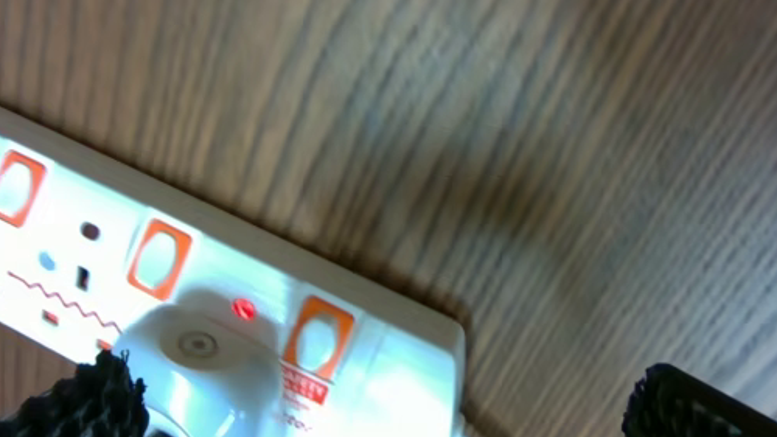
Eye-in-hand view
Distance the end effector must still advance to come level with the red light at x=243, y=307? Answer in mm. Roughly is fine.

49 millimeters.

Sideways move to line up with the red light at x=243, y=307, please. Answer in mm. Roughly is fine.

46 millimeters left.

